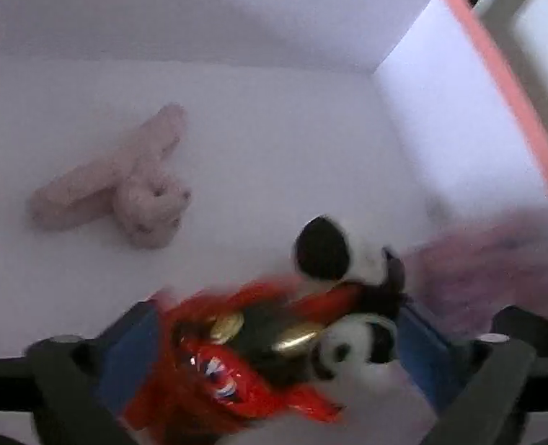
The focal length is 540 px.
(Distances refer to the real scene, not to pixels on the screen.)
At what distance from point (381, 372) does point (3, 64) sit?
289 mm

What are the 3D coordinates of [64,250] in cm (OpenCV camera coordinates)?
(-11.6, 1.7, 28.6)

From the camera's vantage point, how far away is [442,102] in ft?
1.297

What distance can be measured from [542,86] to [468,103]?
139mm

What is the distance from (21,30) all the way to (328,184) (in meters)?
0.232

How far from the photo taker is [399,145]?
16.69 inches

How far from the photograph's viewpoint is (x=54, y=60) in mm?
328

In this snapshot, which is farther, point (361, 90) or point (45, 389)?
point (361, 90)

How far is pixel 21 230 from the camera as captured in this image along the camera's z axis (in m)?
0.279

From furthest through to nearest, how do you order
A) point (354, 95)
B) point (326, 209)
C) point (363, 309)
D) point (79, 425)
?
point (354, 95), point (326, 209), point (363, 309), point (79, 425)

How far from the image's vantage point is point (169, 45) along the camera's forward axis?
0.357 meters

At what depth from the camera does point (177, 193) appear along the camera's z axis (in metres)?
0.301

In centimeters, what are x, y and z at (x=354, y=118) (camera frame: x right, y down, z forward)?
(6.3, -8.2, 41.8)

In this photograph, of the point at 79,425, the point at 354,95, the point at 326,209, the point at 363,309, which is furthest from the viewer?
the point at 354,95

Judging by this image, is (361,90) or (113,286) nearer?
(113,286)

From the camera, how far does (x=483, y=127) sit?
1.190 ft

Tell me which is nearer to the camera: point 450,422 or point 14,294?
point 450,422

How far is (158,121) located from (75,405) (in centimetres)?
26.0

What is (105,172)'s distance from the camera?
29.3 centimetres

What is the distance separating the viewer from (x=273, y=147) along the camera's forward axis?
375 mm

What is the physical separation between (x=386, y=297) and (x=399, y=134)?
19.9 centimetres

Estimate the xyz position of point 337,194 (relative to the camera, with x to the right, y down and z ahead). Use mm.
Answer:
(45, -19, 379)

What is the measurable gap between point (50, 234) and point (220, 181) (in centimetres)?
11.4
